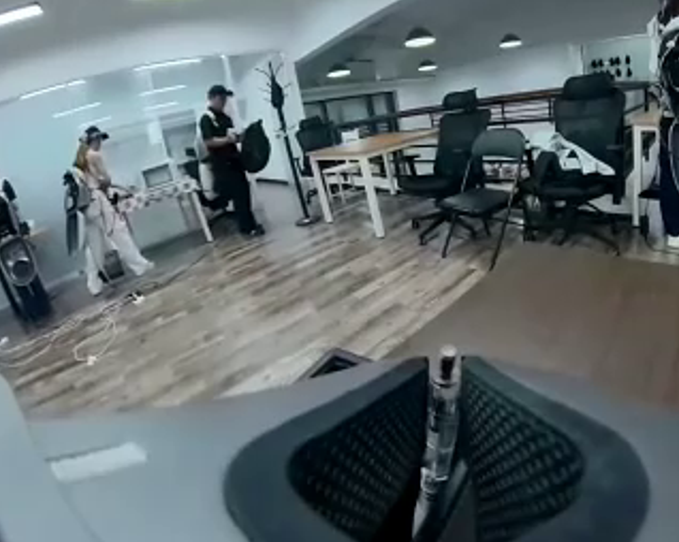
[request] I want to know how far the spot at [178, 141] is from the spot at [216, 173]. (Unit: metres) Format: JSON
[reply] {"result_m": 1.83}
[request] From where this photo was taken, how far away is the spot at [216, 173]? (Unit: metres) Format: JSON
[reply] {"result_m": 3.61}
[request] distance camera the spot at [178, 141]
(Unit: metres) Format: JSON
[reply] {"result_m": 4.78}
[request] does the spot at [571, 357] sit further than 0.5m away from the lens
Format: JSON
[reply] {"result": false}
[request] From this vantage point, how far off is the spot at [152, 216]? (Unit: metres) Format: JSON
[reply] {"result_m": 4.69}
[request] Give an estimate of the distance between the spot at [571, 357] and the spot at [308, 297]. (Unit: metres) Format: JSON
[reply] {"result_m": 2.05}
